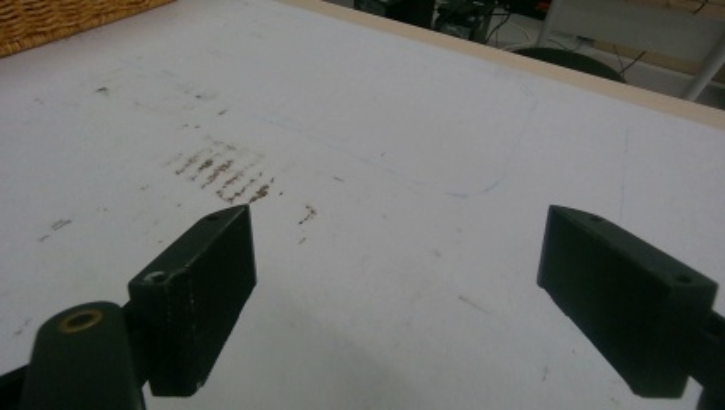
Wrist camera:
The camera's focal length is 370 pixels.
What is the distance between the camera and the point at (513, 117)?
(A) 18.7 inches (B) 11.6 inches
(B) 11.6 inches

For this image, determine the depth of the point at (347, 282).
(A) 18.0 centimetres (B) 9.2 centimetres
(A) 18.0 centimetres

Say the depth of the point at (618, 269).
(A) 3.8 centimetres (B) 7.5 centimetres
(B) 7.5 centimetres

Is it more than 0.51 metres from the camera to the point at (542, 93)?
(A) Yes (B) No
(B) No

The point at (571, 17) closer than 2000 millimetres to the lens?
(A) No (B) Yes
(B) Yes

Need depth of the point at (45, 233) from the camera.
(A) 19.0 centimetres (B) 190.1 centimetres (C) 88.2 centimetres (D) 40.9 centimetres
(A) 19.0 centimetres

